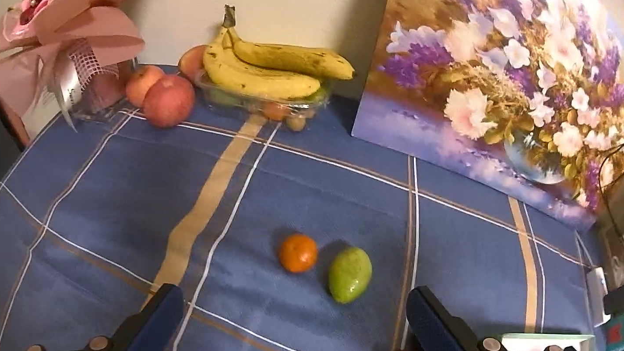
### Teleop here, how wide is the orange located at (299, 249) so I can set the jaws?
A: 3 cm
B: 6 cm
A: 3 cm

### The red apple located at (167, 104) and the orange located at (299, 249): which is further from the camera?
A: the red apple
B: the orange
A: the red apple

### Distance of the flower painting located at (503, 75) from the lens?
A: 11 cm
B: 23 cm
B: 23 cm

